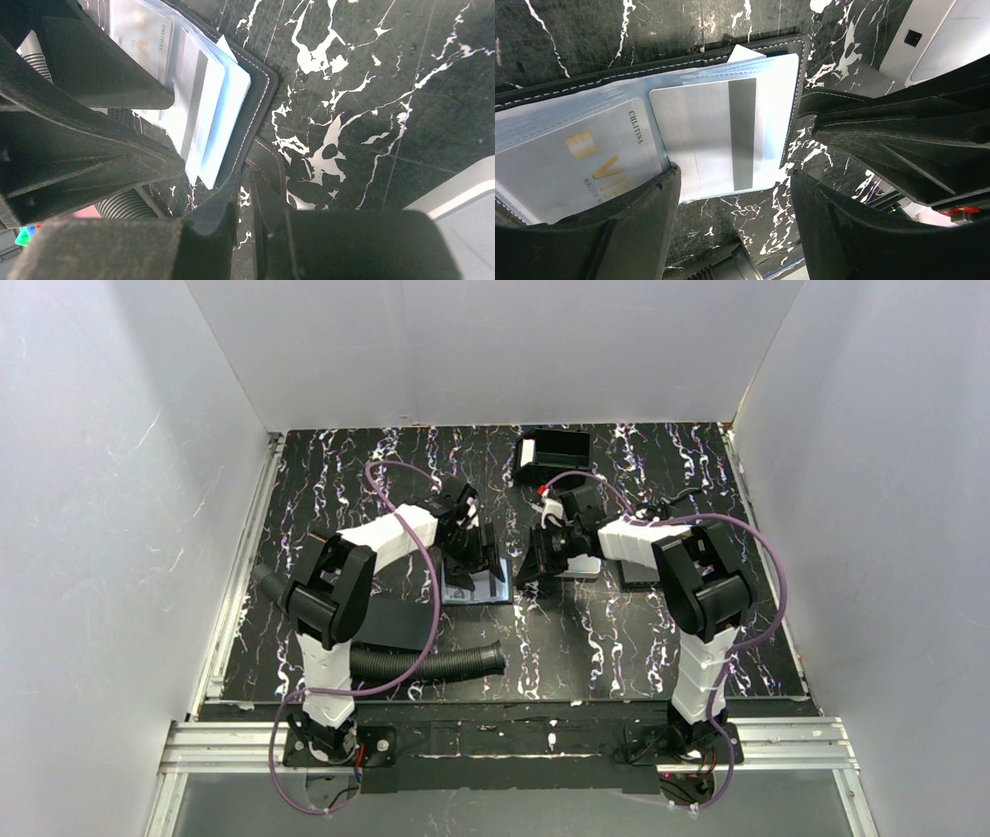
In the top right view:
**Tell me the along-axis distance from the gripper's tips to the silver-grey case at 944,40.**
Something like 2.7 inches.

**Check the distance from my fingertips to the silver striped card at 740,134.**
Close to 0.9 inches.

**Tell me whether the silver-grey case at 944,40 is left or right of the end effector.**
Easy: right.

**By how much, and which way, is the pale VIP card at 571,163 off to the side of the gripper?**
About 2.7 inches left, I think.

